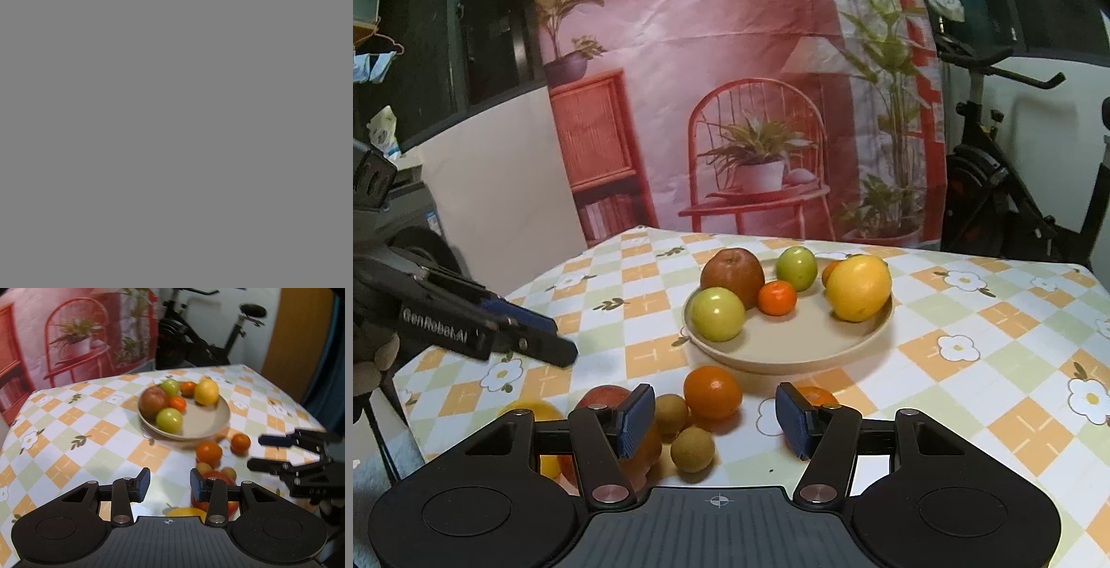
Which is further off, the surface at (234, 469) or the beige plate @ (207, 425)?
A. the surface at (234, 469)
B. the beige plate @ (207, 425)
B. the beige plate @ (207, 425)
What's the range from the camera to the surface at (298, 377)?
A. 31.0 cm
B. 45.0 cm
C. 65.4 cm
C. 65.4 cm
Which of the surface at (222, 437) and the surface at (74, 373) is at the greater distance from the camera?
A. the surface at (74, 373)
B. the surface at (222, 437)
A. the surface at (74, 373)
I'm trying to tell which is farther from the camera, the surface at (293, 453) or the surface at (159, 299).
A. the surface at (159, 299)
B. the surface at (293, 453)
A. the surface at (159, 299)
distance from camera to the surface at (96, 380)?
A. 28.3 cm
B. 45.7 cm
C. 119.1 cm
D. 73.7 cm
B. 45.7 cm
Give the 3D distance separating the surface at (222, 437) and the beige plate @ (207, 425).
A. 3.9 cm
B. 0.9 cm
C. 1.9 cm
A. 3.9 cm
